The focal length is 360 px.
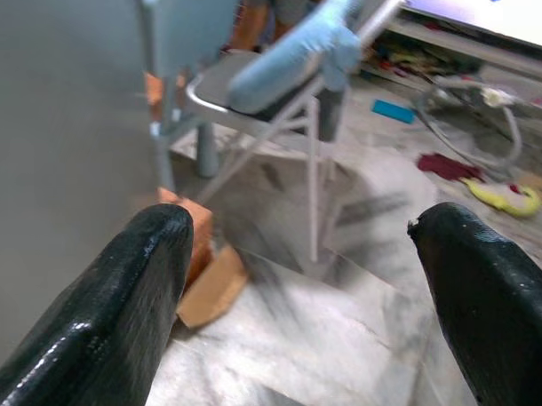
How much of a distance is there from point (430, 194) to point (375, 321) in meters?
0.646

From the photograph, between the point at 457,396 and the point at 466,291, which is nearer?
the point at 466,291

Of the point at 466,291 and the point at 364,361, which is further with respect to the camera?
the point at 364,361

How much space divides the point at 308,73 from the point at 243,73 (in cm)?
14.6

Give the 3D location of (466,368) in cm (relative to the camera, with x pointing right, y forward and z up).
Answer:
(4.3, 7.9, -3.7)

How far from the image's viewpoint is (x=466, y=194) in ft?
4.599

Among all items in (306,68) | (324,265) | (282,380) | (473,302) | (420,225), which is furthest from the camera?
(324,265)

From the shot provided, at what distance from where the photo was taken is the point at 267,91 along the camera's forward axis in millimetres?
704

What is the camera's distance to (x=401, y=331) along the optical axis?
92.3 centimetres

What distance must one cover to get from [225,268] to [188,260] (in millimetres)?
829

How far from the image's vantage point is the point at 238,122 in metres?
0.814

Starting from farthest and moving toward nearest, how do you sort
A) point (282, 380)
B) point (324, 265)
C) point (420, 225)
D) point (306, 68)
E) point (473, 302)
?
point (324, 265) > point (282, 380) > point (306, 68) > point (420, 225) > point (473, 302)

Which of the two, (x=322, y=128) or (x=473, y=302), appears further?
(x=322, y=128)

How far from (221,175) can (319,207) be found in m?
0.425

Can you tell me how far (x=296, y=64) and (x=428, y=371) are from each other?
0.773m

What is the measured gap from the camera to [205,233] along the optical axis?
872 mm

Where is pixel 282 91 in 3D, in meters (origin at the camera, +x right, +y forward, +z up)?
(0.022, 0.699, 0.217)

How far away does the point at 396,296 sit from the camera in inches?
39.28

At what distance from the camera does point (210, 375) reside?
0.786 m

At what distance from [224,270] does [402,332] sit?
0.487m

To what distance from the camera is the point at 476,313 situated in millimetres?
72

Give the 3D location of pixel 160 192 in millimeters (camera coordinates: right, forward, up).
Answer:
(-243, 791, 23)

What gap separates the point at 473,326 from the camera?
0.073 metres
